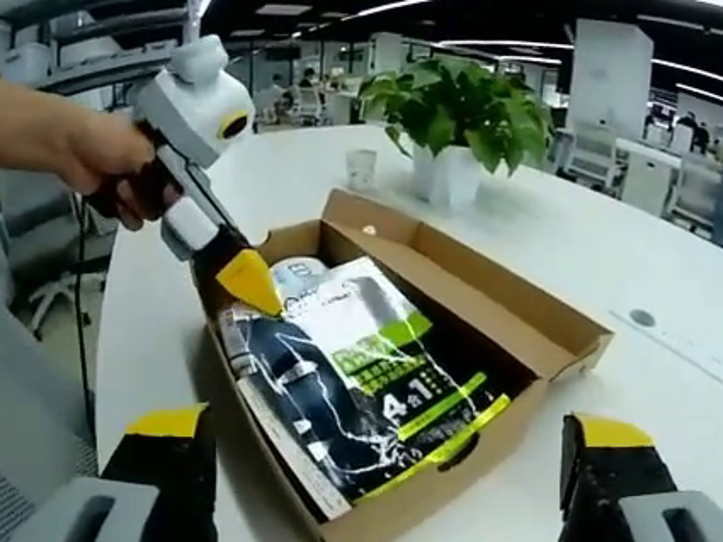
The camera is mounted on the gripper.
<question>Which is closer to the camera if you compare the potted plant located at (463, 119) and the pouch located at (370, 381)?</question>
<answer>pouch</answer>
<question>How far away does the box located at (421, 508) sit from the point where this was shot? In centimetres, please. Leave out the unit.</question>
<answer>17</answer>
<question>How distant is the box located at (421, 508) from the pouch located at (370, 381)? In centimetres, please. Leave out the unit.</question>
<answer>8</answer>
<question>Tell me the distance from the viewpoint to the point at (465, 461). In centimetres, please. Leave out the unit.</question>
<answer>16</answer>
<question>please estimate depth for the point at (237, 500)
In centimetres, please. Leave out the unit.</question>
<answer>20</answer>
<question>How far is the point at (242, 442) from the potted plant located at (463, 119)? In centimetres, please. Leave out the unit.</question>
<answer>59</answer>
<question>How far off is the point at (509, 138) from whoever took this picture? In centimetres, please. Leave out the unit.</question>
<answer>59</answer>
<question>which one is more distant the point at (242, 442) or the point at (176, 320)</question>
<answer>point at (176, 320)</answer>
